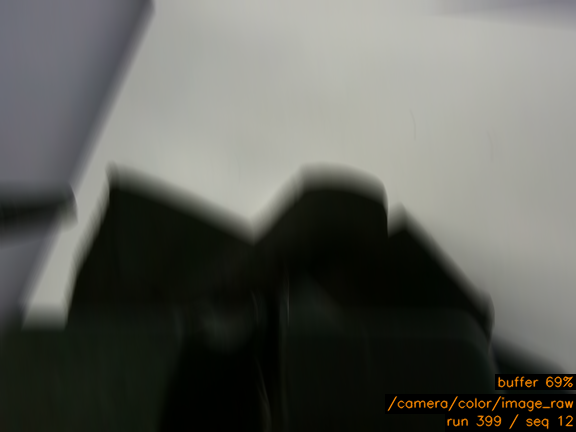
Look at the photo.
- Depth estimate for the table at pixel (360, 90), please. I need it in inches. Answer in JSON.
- {"result_in": 16.6}
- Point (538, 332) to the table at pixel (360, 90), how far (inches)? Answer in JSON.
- {"result_in": 12.2}
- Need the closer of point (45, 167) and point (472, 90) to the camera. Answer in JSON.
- {"result": "point (472, 90)"}
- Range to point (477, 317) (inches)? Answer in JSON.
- {"result_in": 12.7}
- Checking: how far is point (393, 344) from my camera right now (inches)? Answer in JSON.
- {"result_in": 1.3}
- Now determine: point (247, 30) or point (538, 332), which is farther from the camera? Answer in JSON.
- {"result": "point (247, 30)"}
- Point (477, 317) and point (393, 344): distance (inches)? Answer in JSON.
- {"result_in": 13.4}
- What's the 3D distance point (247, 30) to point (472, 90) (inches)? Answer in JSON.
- {"result_in": 12.6}
